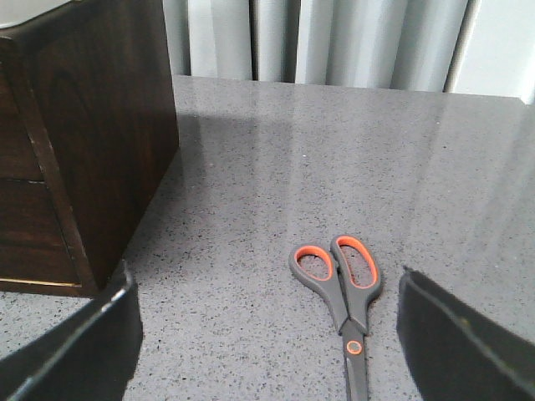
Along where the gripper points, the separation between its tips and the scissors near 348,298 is 18cm.
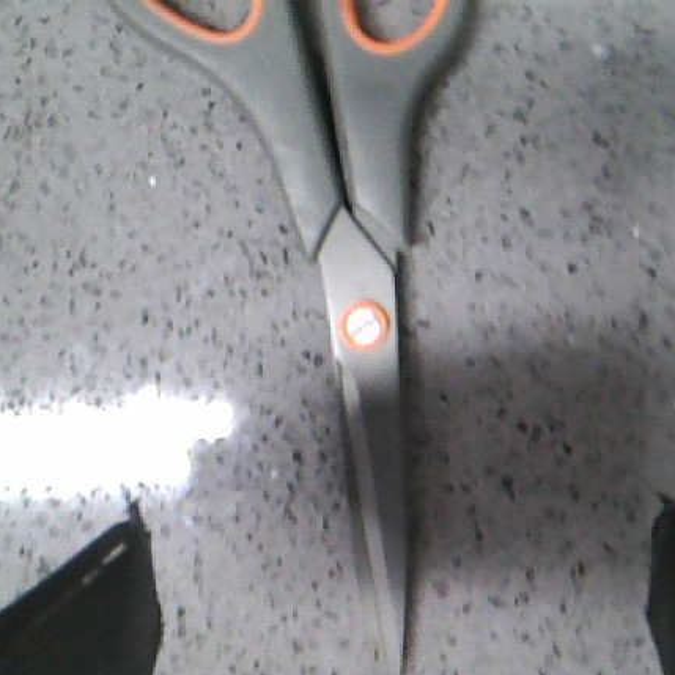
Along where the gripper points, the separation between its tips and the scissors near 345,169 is 7cm.
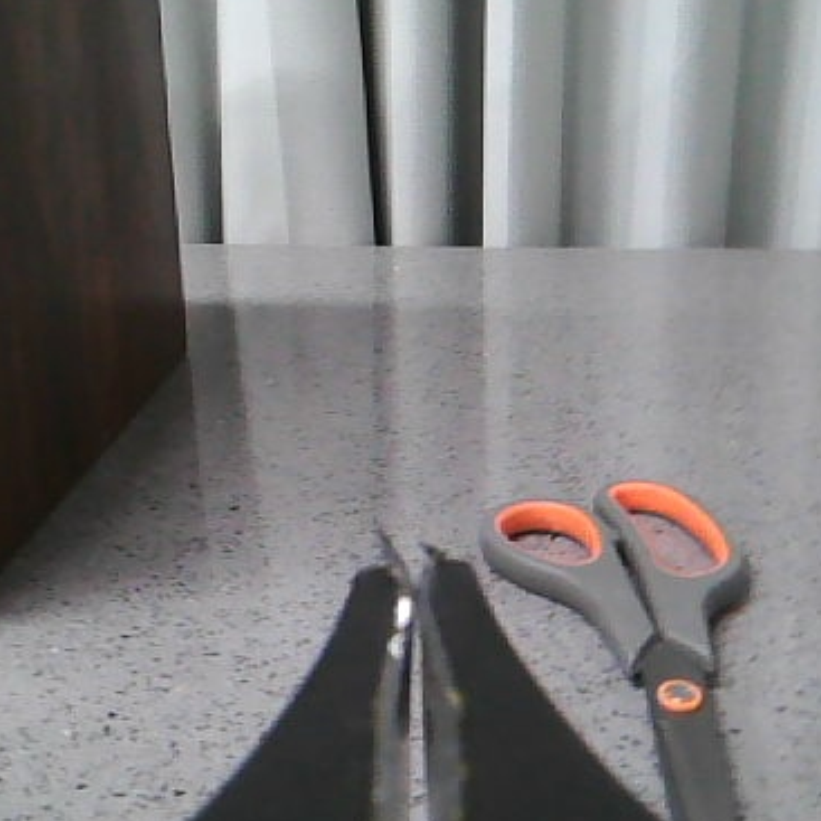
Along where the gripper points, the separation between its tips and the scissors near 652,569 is 18cm.
